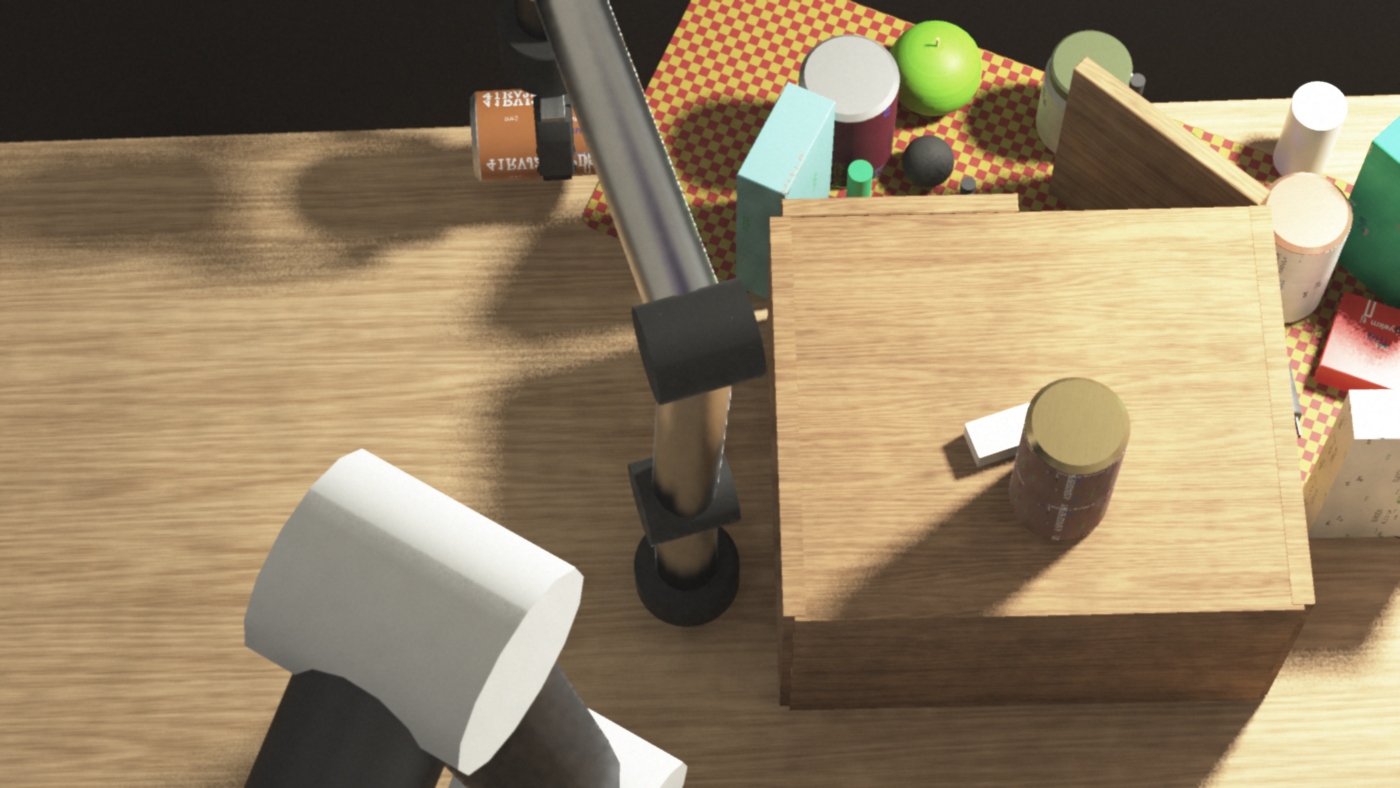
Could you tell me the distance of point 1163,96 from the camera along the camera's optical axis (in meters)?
2.93

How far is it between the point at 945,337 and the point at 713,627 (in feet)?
0.93

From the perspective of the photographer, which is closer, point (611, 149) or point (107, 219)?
point (611, 149)

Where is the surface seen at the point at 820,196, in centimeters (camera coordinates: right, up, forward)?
(8.9, 14.6, 219.0)

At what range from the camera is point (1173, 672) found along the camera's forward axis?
203.7cm

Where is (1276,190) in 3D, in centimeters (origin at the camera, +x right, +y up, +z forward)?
(41.2, 14.6, 212.3)

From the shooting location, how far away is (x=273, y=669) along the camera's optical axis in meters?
2.11

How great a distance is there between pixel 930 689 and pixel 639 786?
12.30 inches

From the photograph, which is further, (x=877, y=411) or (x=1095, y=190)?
(x=1095, y=190)

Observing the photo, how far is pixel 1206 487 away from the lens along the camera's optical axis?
196.0 centimetres

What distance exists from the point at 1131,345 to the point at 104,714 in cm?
76.5

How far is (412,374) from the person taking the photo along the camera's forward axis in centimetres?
220.7

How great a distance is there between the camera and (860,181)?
2201 millimetres

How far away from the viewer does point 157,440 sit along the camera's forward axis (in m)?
2.19

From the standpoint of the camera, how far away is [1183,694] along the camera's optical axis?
6.829 ft

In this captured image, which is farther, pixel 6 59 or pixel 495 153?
pixel 6 59

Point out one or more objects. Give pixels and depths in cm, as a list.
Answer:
- can (856,99): 217.1 cm
- cylinder (1310,129): 218.9 cm

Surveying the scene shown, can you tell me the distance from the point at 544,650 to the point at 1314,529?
91.7cm
